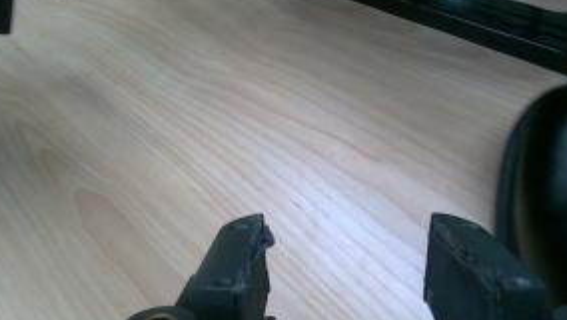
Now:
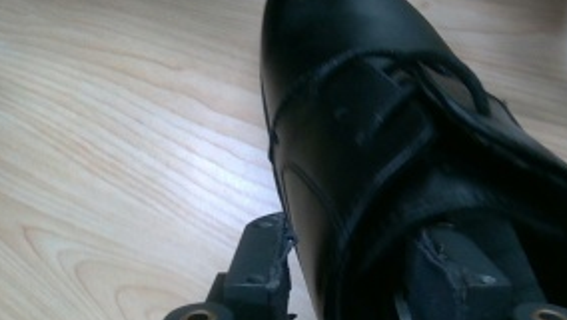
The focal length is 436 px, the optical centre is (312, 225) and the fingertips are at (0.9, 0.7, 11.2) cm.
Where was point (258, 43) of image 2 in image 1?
[493, 158]
